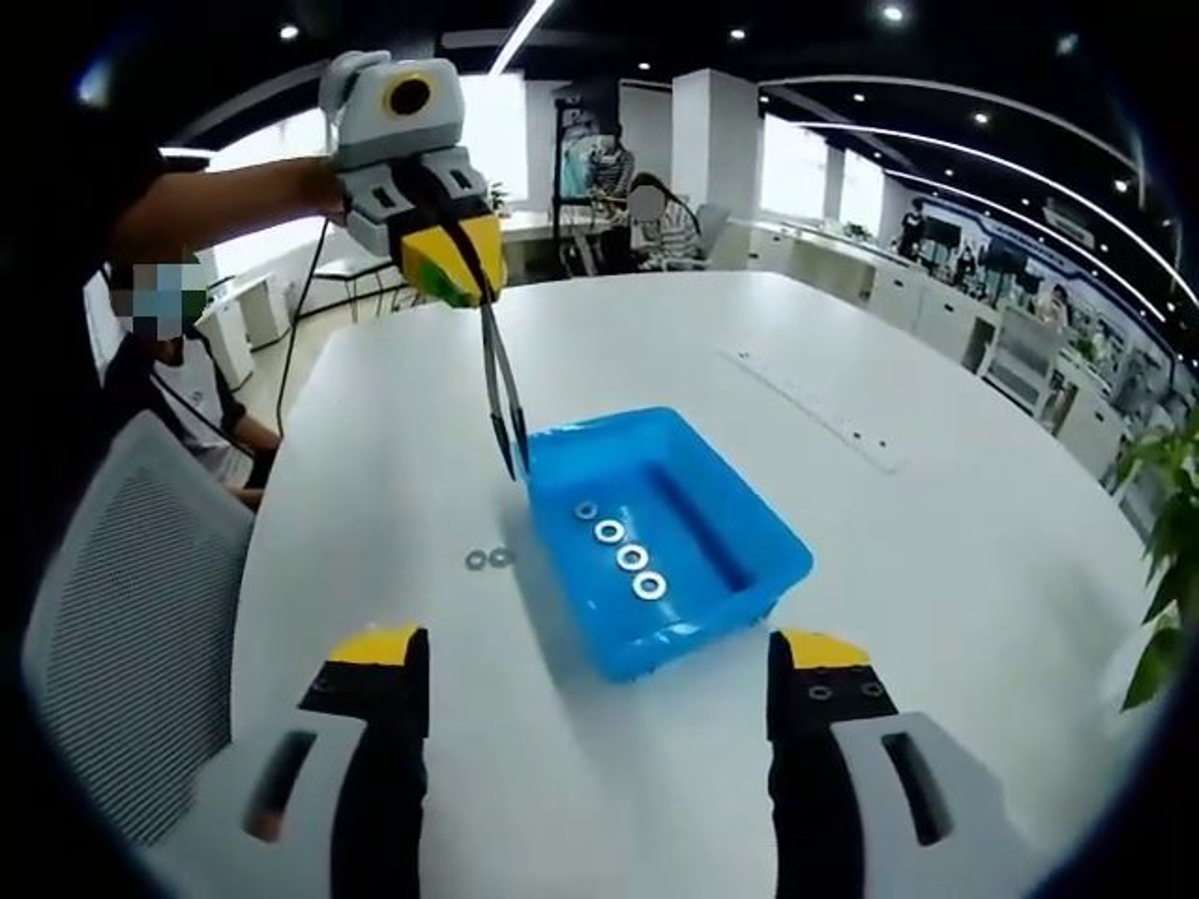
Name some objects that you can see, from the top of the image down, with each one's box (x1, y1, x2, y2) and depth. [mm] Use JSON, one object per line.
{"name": "white cabinet", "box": [867, 264, 924, 332], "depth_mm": 1771}
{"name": "blue plastic tray", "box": [526, 408, 813, 680], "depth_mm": 243}
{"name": "metal washer", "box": [594, 519, 626, 545], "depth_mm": 266}
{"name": "metal washer", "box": [616, 543, 650, 573], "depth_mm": 248}
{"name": "metal washer", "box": [633, 569, 667, 601], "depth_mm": 231}

